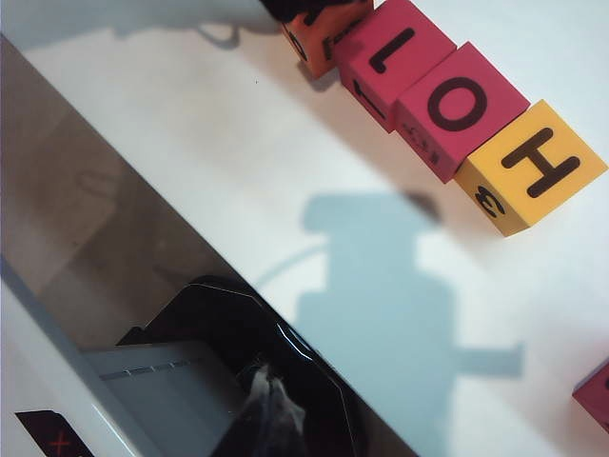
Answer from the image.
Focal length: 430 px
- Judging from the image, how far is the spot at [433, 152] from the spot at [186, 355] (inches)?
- Around 26.5 in.
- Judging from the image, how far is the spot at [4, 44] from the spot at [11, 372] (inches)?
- Around 52.3 in.
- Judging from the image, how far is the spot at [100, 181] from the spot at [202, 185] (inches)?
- Around 38.4 in.
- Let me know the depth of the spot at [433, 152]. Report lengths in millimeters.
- Around 256 mm.
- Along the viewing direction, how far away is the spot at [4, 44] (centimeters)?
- Around 126.8 cm.
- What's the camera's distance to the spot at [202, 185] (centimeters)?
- Around 31.3 cm.
